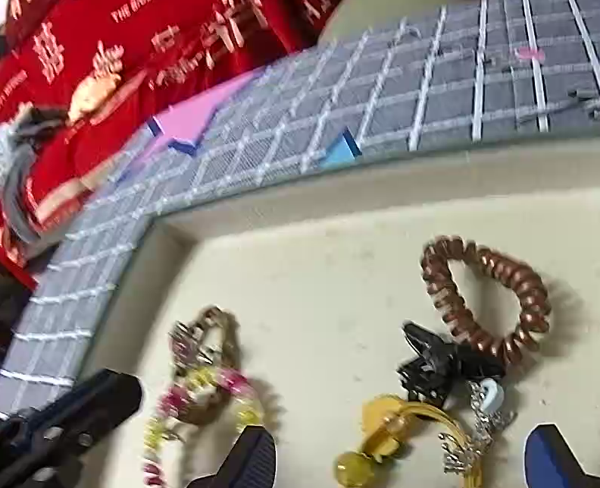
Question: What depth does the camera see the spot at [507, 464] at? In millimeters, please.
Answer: Close to 131 millimeters.

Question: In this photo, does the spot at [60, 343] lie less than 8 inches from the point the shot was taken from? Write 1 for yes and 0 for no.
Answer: 0

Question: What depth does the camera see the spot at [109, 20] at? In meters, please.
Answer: It's about 1.635 meters away.

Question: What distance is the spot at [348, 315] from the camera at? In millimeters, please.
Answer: Somewhere near 208 millimeters.

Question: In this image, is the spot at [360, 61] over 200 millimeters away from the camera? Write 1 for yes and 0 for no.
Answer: 1

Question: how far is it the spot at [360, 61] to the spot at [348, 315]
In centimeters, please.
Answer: About 26.6 centimeters.

